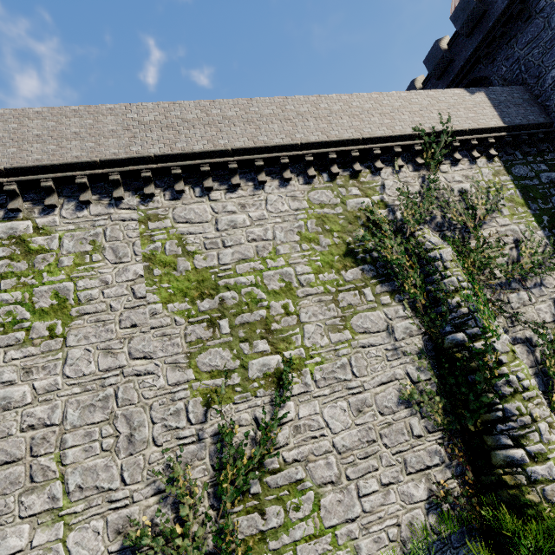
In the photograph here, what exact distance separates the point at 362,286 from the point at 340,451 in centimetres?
512

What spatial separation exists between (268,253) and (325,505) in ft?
24.3

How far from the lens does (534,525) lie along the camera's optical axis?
257 inches

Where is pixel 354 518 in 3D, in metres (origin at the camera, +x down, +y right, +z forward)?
(6.42, 2.05, 7.40)

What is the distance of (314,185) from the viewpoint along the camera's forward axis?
10883mm

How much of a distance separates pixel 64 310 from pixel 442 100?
17.4m

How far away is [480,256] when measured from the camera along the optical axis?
1034 cm

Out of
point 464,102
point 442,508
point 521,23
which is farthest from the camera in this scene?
point 521,23

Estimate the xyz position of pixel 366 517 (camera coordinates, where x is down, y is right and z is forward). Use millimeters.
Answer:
(6437, 2386, 7449)

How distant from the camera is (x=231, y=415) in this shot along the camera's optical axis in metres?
7.65

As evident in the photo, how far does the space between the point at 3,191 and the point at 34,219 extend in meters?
1.47

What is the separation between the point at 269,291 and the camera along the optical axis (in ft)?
30.0

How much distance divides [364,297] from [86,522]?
378 inches

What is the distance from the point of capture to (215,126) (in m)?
10.5

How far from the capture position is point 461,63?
55.8 ft

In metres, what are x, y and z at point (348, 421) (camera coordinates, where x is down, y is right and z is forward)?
(4.23, 2.09, 8.19)

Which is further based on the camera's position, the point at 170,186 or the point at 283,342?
the point at 170,186

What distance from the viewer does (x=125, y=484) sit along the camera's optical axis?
22.7 feet

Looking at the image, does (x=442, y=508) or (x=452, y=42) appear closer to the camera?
(x=442, y=508)

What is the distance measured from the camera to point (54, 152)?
913 centimetres

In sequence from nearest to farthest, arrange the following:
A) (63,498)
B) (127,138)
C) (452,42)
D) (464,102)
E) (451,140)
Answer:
(63,498), (127,138), (451,140), (464,102), (452,42)

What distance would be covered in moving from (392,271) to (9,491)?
12.3 meters

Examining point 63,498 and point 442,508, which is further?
point 442,508
